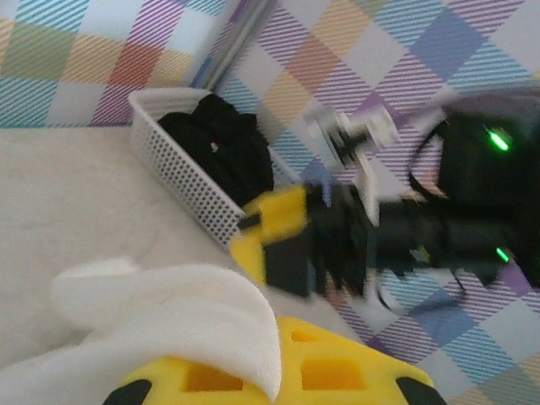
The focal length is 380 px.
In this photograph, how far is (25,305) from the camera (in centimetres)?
41.7

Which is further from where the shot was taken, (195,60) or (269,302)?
(195,60)

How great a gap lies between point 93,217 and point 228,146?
280 millimetres

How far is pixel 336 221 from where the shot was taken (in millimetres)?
253

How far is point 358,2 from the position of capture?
0.693 meters

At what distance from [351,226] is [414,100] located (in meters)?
0.513

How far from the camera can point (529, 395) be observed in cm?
67.6

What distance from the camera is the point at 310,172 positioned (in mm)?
805

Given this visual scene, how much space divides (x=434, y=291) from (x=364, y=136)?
58.1 cm

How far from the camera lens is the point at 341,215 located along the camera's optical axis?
256mm

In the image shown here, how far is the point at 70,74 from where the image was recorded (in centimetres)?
59.7

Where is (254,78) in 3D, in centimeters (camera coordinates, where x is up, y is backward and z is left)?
(26.9, -82.5, 3.4)

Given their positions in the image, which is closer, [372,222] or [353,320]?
[372,222]

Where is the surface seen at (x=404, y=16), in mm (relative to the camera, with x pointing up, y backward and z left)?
(327, -659, -236)

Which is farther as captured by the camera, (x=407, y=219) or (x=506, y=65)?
(x=506, y=65)

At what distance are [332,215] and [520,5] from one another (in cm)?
56.3

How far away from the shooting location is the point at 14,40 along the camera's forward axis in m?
0.495

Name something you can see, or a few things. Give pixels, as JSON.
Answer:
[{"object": "cloth", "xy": [177, 318]}]
